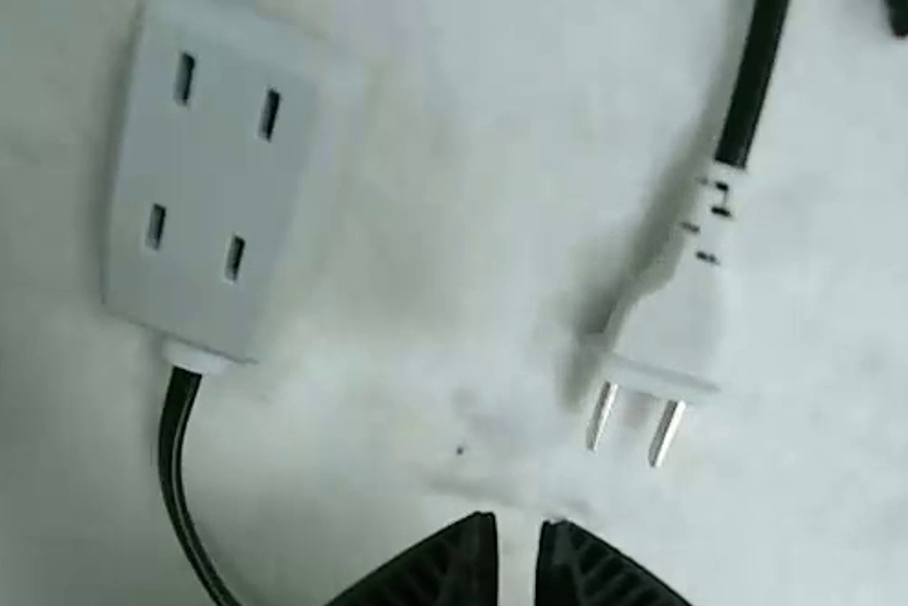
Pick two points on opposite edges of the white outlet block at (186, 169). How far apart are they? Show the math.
Real size ≈ 3.0 cm
Edge pixels: (109, 151), (303, 198)
Apparent size = √((303 − 109)² + (198 − 151)²) = 200 px
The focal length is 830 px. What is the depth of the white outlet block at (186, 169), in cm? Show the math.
Depth = focal length × real size / apparent size = 830 × 3.0 / 200 = 12.4 cm
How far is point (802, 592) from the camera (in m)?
0.18
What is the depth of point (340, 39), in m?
0.13
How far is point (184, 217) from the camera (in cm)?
13.4
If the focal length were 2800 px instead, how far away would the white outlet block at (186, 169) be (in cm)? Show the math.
Depth = focal length × real size / apparent size = 2800 × 3.0 / 200 = 42.0 cm
